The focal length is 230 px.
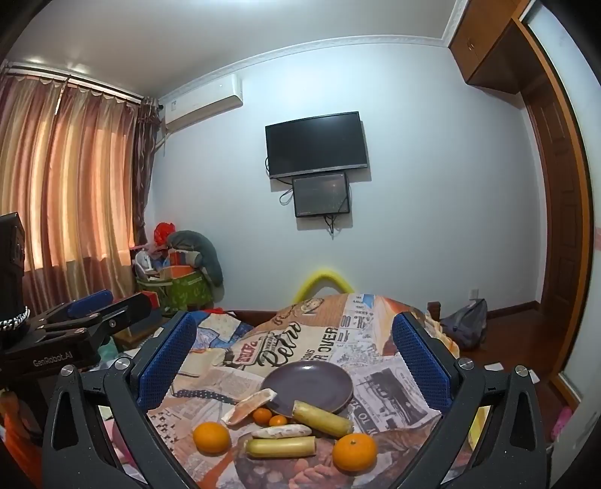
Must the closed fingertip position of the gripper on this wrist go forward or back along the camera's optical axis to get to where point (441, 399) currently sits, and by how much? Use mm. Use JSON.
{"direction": "back", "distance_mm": 68}

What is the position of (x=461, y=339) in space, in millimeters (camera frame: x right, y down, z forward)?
(1087, 579, 1134)

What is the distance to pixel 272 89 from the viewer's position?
1.66 meters

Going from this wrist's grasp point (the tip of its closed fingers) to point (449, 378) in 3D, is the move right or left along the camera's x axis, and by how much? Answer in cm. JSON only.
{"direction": "right", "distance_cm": 5.5}

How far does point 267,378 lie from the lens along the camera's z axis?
47.4cm

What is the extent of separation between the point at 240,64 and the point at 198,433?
99.65 inches

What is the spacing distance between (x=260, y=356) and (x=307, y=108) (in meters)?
1.76

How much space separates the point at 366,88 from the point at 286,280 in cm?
169.6

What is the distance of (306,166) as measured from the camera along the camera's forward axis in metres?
1.61

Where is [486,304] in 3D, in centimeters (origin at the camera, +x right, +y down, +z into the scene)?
(142.3, 40.2, 124.3)

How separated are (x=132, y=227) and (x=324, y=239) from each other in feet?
5.76

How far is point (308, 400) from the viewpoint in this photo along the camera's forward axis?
0.41 metres

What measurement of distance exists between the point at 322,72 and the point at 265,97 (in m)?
0.55

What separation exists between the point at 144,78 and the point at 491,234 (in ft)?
11.36

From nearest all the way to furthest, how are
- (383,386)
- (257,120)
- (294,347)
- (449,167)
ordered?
(383,386)
(294,347)
(449,167)
(257,120)

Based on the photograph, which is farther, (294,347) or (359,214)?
(359,214)

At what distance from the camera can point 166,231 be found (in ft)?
6.56

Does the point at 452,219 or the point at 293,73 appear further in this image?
the point at 293,73

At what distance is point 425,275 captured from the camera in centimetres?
156.3

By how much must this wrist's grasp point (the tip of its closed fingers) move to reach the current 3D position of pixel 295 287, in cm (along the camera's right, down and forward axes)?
(1.6, 26.1, 170.3)

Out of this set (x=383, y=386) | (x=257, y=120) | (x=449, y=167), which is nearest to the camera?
(x=383, y=386)

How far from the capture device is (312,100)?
1593mm

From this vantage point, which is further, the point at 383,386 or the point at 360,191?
the point at 360,191

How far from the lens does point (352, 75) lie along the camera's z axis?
147.3 centimetres

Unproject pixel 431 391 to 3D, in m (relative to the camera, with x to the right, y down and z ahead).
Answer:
(0.055, 0.057, 0.068)

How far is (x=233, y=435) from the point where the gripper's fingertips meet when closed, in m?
0.36

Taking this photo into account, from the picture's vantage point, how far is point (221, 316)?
4.082 ft
